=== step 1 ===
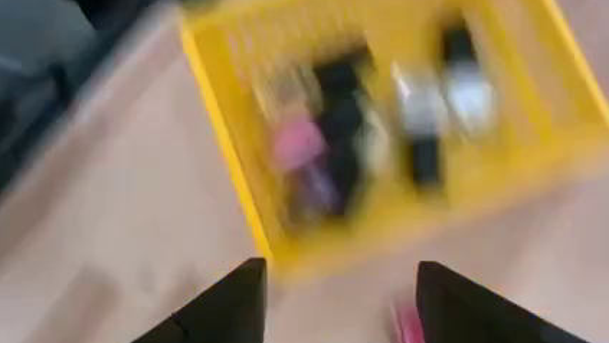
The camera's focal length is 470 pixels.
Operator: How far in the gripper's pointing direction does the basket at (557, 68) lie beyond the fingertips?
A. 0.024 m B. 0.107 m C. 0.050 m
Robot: B.
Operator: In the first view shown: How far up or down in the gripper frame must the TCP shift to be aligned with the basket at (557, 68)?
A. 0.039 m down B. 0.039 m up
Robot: B.
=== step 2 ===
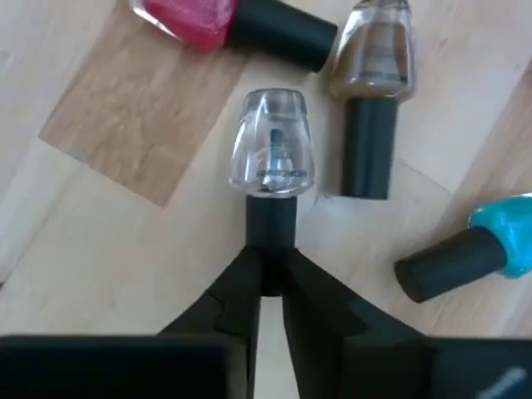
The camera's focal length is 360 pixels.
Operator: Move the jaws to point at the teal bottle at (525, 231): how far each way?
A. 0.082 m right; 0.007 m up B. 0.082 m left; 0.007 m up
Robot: A.
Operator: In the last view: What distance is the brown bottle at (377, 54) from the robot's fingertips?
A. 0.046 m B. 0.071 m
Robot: B.
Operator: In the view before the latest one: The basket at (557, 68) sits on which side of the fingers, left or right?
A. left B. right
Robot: B.
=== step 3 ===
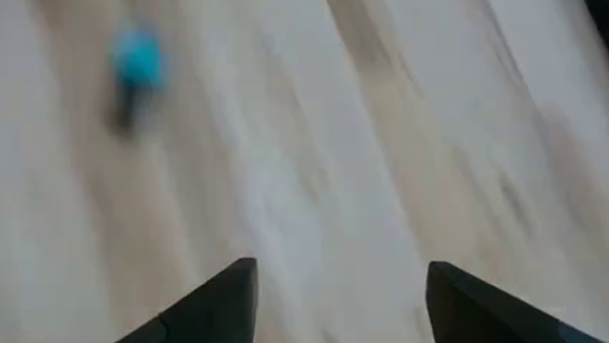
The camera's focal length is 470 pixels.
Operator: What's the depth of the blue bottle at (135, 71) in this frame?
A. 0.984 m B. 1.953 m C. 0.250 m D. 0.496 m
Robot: C.
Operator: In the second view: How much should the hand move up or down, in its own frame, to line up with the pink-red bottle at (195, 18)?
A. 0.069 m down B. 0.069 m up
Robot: B.
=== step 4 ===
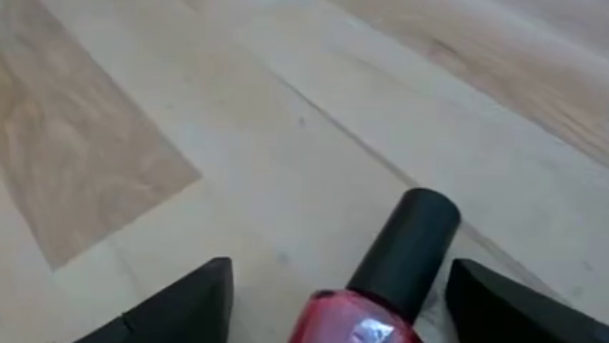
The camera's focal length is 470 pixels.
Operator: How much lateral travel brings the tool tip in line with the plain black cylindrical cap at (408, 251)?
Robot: 0.013 m right
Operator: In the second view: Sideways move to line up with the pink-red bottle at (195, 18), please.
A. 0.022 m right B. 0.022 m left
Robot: B.
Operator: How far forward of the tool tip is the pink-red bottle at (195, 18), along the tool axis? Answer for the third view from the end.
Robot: 0.021 m
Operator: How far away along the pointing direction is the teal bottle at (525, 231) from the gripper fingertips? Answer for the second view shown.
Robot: 0.007 m
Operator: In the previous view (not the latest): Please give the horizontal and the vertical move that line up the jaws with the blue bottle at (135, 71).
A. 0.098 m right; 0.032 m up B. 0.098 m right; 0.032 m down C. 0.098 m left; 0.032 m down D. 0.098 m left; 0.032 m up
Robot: D.
